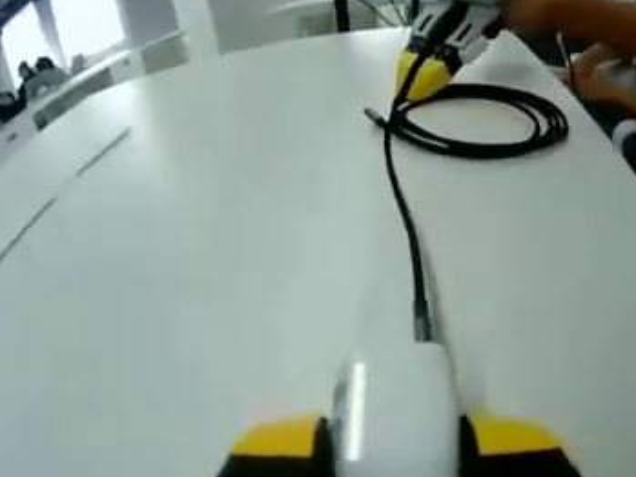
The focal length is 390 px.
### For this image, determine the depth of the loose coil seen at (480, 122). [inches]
11.5 inches.

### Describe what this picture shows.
A gripper with yellow and black fingers holds a white block joined to a black cable, while another yellow-tipped gripper is at the far end of the table near a person's arm.

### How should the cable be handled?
Move it gently and avoid yanking or sharply bending it, so that it doesn't tangle or strain where it joins the white block.

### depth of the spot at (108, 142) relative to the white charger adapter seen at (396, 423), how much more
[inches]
16.3 inches.

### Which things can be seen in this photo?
A white table, a black cable, a white block, yellow and black gripper parts, and part of a person's arm can be seen.

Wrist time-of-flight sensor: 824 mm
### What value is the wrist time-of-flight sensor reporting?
824 mm

